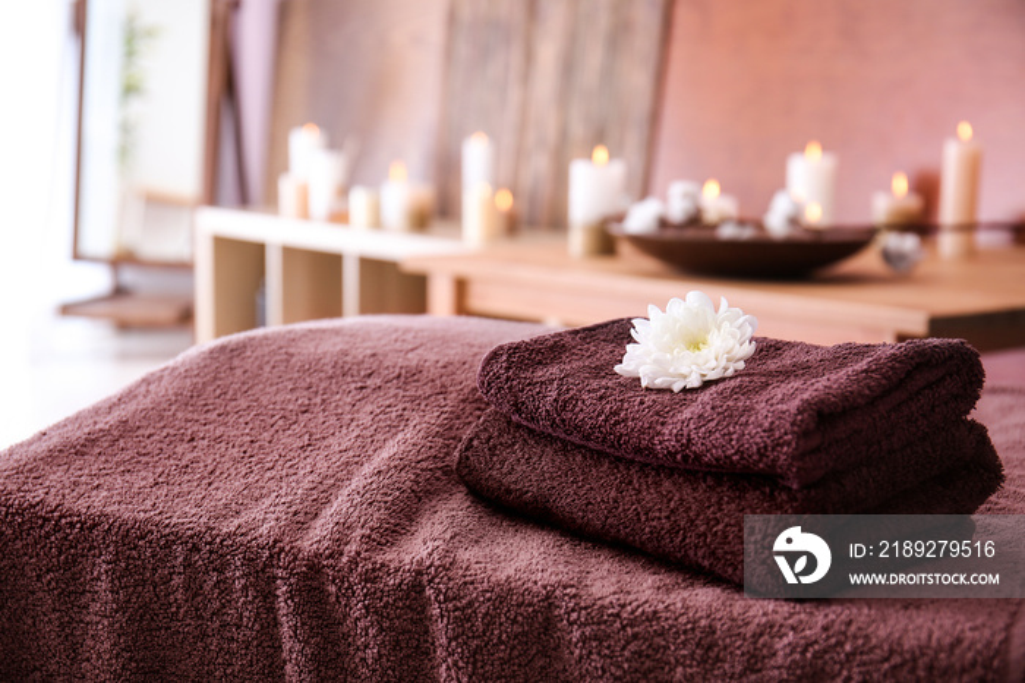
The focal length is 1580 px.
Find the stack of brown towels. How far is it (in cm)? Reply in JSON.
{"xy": [725, 438], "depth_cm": 108.1}
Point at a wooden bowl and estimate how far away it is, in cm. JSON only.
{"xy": [748, 251], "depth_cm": 190.1}
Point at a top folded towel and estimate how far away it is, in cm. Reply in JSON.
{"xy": [746, 406], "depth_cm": 109.6}
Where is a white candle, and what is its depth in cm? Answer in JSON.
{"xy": [959, 194], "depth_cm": 222.7}
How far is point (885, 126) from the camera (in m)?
2.442
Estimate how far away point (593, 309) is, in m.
2.037
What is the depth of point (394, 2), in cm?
338.1
